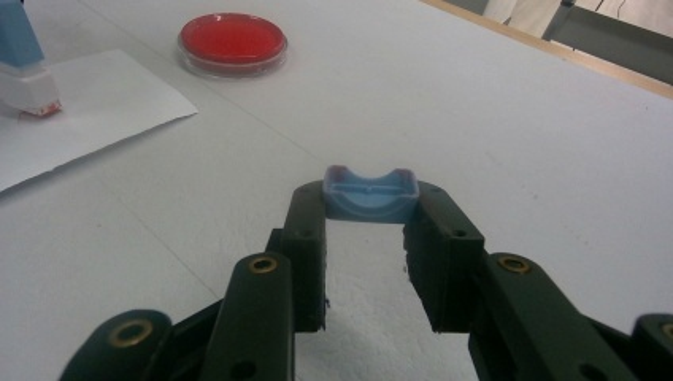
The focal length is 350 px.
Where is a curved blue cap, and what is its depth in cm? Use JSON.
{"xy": [369, 194], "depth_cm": 8.1}
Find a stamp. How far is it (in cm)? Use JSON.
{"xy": [19, 61], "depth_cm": 16.2}
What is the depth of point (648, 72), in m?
1.345
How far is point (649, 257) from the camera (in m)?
0.184
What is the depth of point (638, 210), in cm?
20.9
